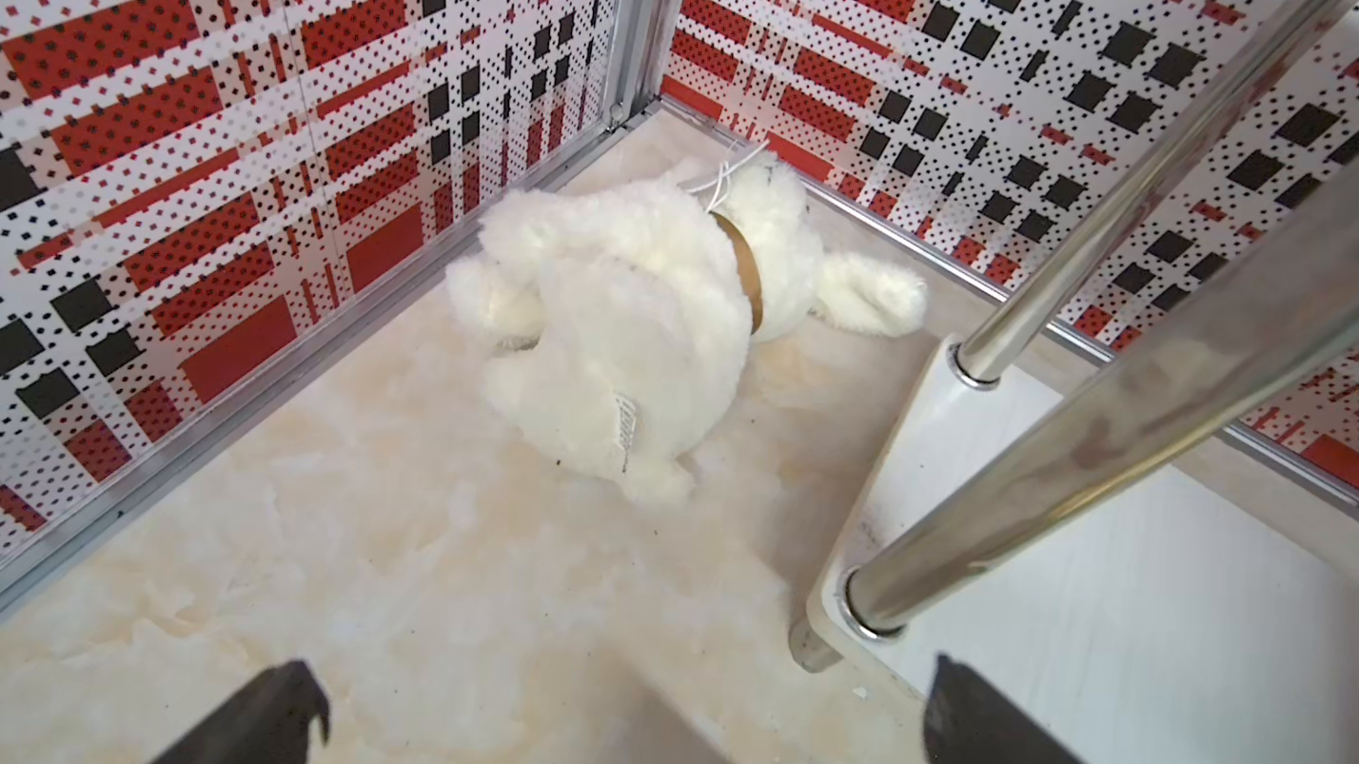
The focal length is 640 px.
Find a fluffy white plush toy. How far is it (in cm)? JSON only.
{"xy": [622, 288], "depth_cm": 28.6}
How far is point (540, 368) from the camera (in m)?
0.33
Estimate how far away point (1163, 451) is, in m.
0.16
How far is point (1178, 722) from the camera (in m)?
0.27
